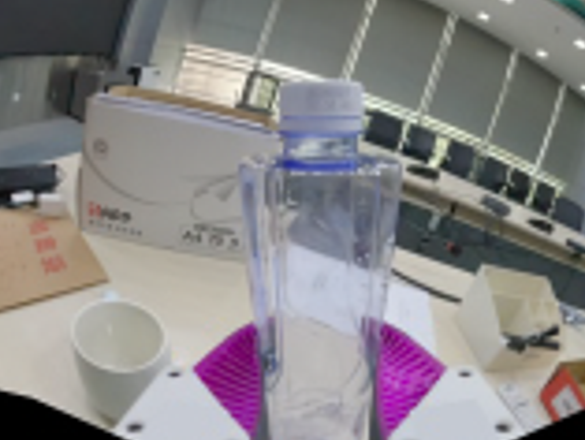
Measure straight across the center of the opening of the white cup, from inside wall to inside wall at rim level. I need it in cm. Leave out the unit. 7.7
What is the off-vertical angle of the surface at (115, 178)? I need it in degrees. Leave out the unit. 1
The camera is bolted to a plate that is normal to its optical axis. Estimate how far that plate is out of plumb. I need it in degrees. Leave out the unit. 24
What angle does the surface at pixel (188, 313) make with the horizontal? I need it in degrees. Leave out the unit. 0
